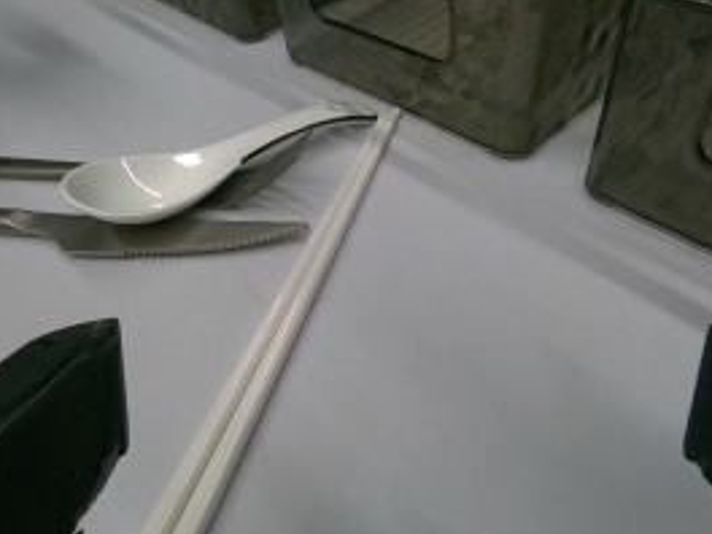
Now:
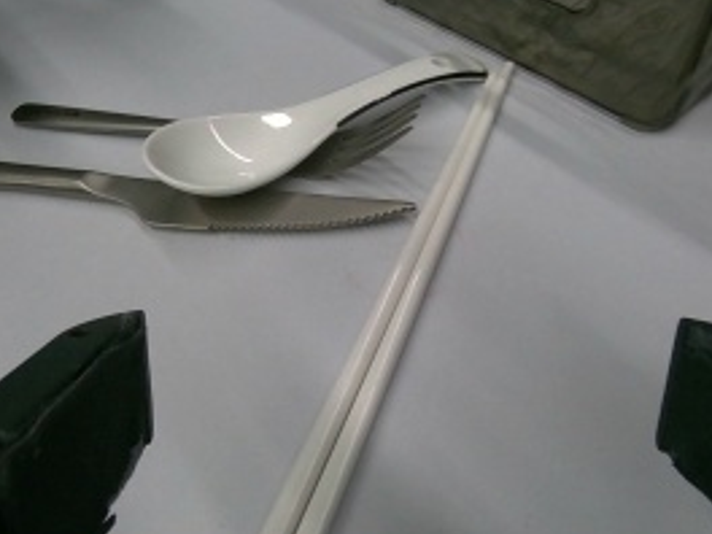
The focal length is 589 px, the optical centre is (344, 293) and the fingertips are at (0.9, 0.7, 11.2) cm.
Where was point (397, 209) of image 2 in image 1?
[293, 229]
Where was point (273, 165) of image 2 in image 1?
[183, 197]
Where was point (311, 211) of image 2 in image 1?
[217, 235]
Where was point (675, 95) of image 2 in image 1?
[528, 128]
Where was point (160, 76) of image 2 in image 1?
[90, 127]
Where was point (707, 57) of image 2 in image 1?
[549, 96]
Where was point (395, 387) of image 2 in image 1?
[283, 381]
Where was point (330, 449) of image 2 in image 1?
[222, 434]
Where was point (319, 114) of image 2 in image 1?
[225, 153]
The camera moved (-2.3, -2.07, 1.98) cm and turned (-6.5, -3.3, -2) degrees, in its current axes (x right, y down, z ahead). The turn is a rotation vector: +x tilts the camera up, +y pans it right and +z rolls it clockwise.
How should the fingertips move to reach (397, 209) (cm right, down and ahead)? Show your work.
In image 1: (293, 229)
Lens distortion: small
With the camera's turn undone = (293, 229) rotated by (6.5, 3.3, 2) degrees = (330, 159)
Disparity in x = 330 - 397 = -67 px
Pixels from centre = 330 - 344 = -14 px
Depth = (focal length × move right - pixels from centre × move ahead) / disparity = (589 × (-2.3) - (-14) × 1.98) / (-67) = (-1354.7 - (-27.72)) / (-67) = -1326.98 / (-67) = 19.8 cm
Right of the camera = (x - centre x) × depth / focal length = (397 - 344) × 19.8 / 589 = 1.8 cm
Down from the camera = (y - centre y) × depth / focal length = (209 - 293) × 19.8 / 589 = -2.8 cm
From the fingertips = (right, down, depth) - fingertips = (1.8, -2.8, 19.8) - (0.9, 0.7, 11.2) = (0.9, -3.5, 8.6) cm
Would the fingertips close on that exact spot? no
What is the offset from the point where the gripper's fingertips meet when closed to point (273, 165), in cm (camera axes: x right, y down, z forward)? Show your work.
In image 1: (183, 197)
Lens distortion: small
With the camera's turn undone = (183, 197) rotated by (6.5, 3.3, 2) degrees = (220, 124)
Disparity in x = 220 - 273 = -53 px
Pixels from centre = 220 - 344 = -124 px
Depth = (focal length × move right - pixels from centre × move ahead) / disparity = (589 × (-2.3) - (-124) × 1.98) / (-53) = (-1354.7 - (-245.52)) / (-53) = -1109.18 / (-53) = 20.9 cm
Right of the camera = (x - centre x) × depth / focal length = (273 - 344) × 20.9 / 589 = -2.5 cm
Down from the camera = (y - centre y) × depth / focal length = (165 - 293) × 20.9 / 589 = -4.5 cm
From the fingertips = (right, down, depth) - fingertips = (-2.5, -4.5, 20.9) - (0.9, 0.7, 11.2) = (-3.4, -5.2, 9.7) cm
Would the fingertips close on that exact spot? no
